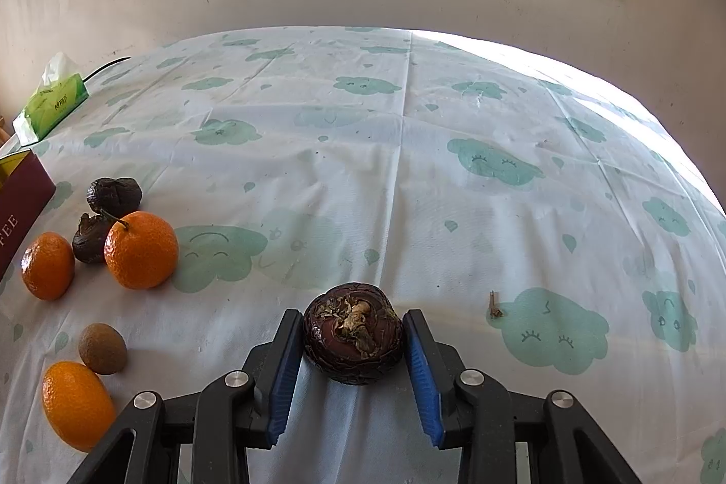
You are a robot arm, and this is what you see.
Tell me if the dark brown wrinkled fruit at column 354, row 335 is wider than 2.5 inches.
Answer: No.
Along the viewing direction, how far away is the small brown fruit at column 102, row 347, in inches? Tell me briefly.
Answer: 3.8 inches.
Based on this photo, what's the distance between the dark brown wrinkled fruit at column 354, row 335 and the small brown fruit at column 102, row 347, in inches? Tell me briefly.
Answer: 4.3 inches
